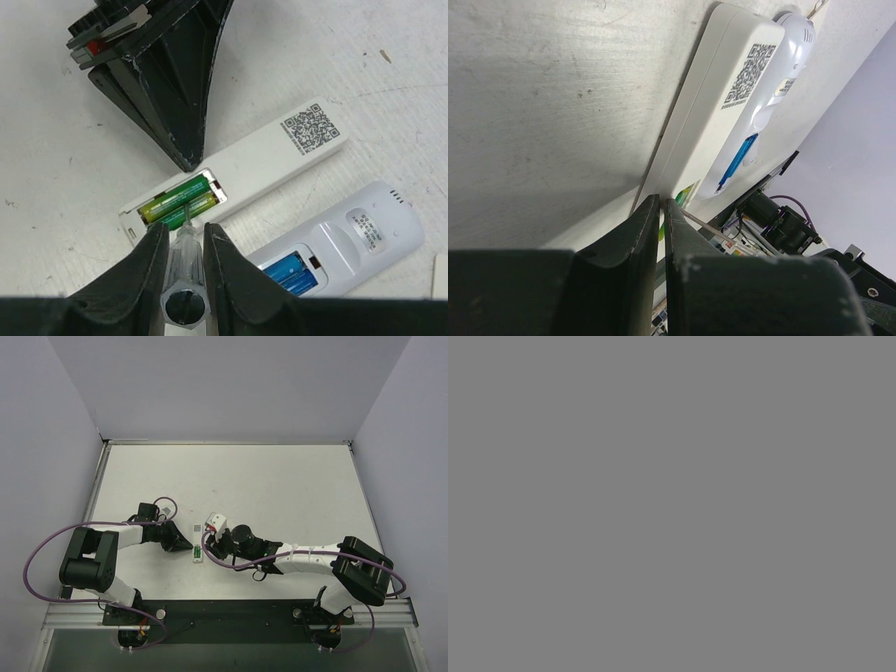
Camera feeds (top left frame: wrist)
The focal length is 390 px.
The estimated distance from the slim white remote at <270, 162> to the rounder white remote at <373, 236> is 0.072 m.
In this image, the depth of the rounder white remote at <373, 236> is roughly 0.222 m.
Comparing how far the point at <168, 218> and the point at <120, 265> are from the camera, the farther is the point at <168, 218>.
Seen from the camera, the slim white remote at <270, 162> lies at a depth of 0.239 m.
